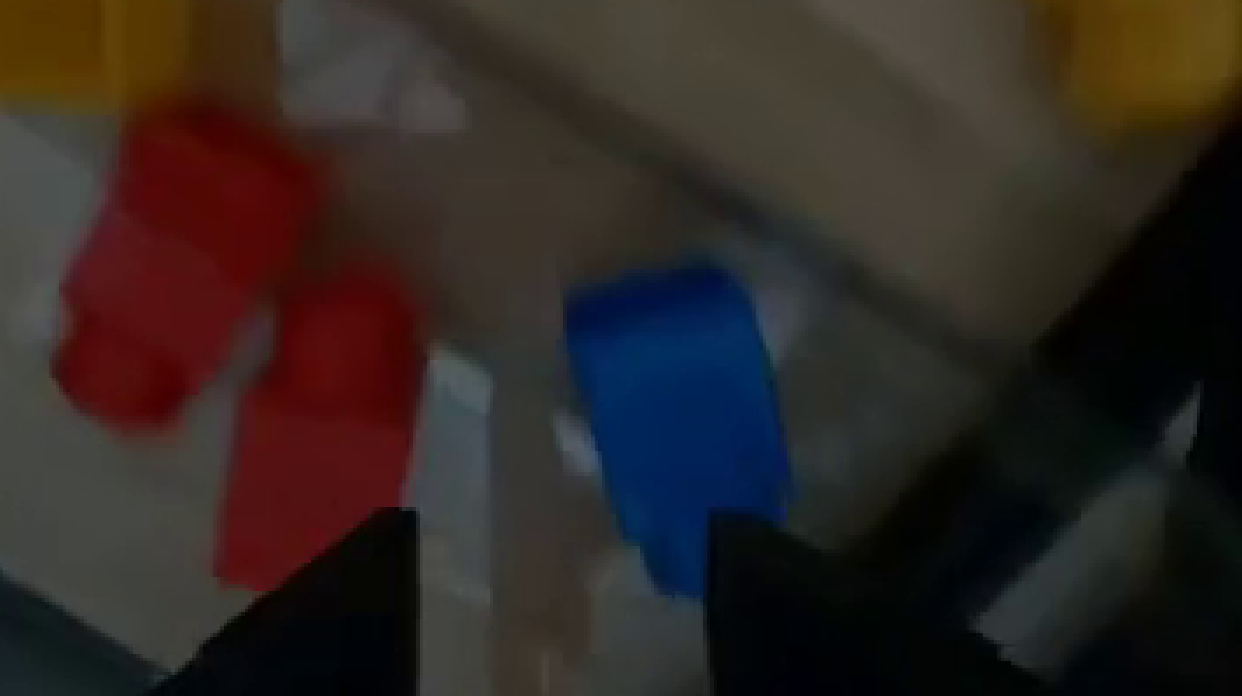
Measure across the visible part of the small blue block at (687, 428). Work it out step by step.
Actual size ~ 3.1 cm
Edge pixels: (600, 454), (774, 404)
Size in the image = sqrt((774 - 600)**2 + (454 - 404)**2) = 181 px
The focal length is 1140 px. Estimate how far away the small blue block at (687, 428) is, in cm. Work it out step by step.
Depth = focal length * actual size / size in the image = 1140 * 3.1 / 181 = 19.5 cm
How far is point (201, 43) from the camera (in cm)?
22.0
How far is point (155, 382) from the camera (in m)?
0.21
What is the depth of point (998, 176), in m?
0.22
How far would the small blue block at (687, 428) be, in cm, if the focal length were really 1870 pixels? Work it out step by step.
Depth = focal length * actual size / size in the image = 1870 * 3.1 / 181 = 32.0 cm
